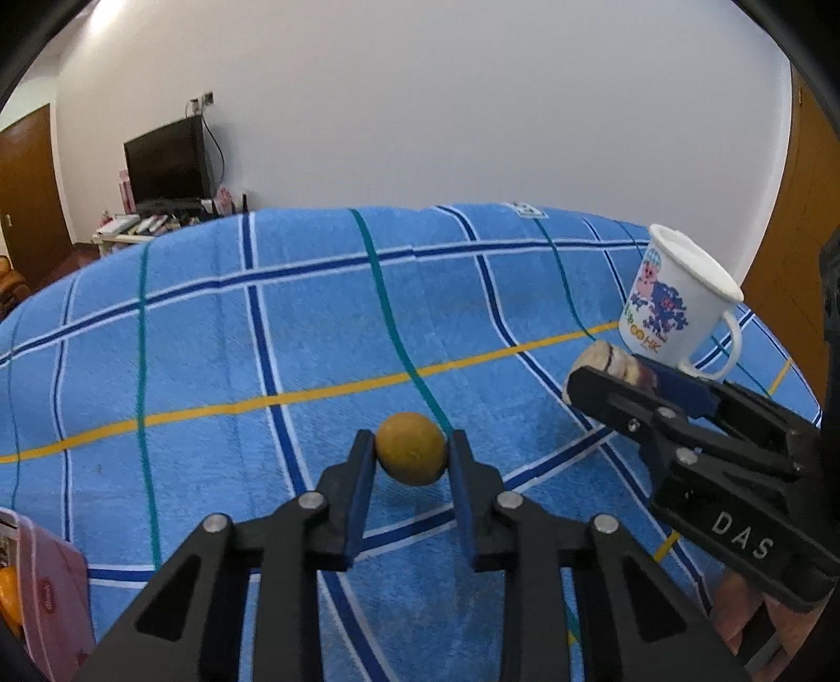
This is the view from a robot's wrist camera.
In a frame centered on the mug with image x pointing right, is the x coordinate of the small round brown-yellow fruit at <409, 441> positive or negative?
Negative

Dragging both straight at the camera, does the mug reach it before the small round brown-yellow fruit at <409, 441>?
No

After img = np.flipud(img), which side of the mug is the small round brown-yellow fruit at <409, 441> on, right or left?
Left

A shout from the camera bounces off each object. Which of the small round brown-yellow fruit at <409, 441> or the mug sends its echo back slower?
The mug

